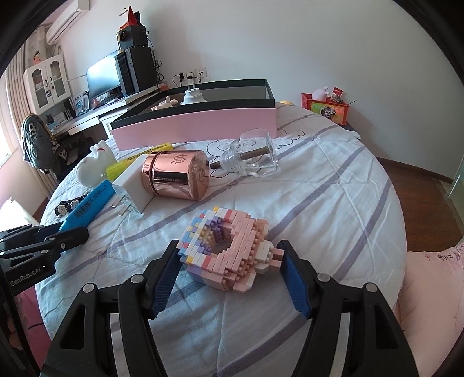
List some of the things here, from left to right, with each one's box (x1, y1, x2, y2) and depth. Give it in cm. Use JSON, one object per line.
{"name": "white animal figurine", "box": [77, 140, 117, 188], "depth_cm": 19.3}
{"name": "yellow marker", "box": [106, 143, 173, 182], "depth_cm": 20.4}
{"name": "pink and black box", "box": [111, 79, 277, 150], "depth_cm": 21.8}
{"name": "white power adapter", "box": [112, 155, 154, 213], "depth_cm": 14.2}
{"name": "black computer tower", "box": [115, 51, 135, 97], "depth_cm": 97.2}
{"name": "black computer tower", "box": [125, 47, 157, 93], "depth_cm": 95.0}
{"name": "copper metallic jar", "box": [142, 151, 209, 200], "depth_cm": 14.0}
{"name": "white animal figurine", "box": [151, 96, 178, 111], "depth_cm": 29.5}
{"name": "white power adapter", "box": [180, 72, 207, 105], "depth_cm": 31.4}
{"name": "red box", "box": [302, 93, 349, 126], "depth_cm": 97.3}
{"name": "white animal figurine", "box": [311, 86, 329, 101], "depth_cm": 96.4}

